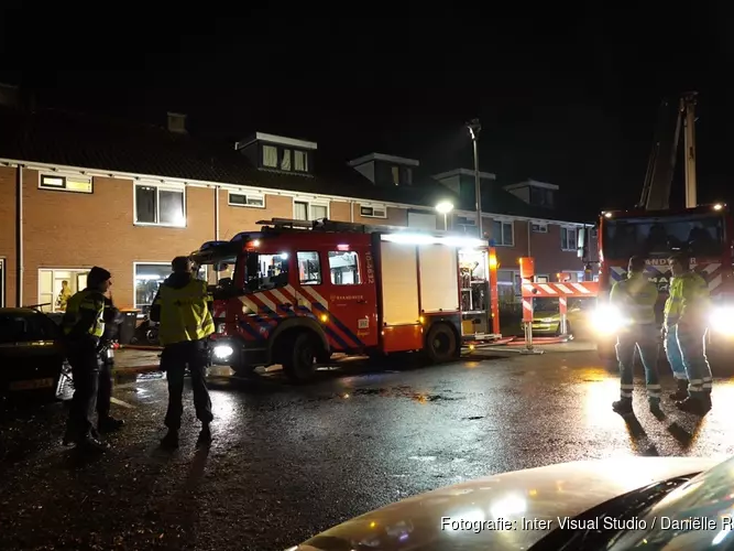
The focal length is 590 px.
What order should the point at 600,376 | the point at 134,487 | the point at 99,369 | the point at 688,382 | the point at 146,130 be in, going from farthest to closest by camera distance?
the point at 146,130, the point at 600,376, the point at 688,382, the point at 99,369, the point at 134,487

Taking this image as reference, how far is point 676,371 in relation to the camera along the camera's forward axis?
7295mm

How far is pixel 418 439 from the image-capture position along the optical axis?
564 cm

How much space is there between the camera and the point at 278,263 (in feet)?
31.8

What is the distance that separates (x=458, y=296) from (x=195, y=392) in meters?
7.39

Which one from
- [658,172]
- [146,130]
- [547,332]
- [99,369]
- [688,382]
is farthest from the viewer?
[146,130]

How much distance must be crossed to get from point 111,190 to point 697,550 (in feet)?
65.2

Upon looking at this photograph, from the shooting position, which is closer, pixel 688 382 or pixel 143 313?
pixel 688 382

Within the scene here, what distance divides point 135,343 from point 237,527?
1516cm

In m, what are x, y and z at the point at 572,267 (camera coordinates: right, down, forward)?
(11.95, -0.48, 34.59)

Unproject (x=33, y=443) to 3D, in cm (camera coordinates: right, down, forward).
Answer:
(-330, 166, 587)

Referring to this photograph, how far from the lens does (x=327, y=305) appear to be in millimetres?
9966

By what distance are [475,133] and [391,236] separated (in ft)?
30.7

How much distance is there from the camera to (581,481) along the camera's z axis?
7.34ft

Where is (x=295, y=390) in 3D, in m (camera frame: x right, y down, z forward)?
(-1.03, 1.66, 8.60)

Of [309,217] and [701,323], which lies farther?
[309,217]

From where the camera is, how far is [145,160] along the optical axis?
793 inches

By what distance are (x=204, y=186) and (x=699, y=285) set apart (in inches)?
664

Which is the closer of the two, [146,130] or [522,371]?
[522,371]

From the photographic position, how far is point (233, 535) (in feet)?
11.5

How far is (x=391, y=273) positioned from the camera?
1104 cm

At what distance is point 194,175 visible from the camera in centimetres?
2032

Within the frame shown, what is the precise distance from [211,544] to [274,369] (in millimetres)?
7814
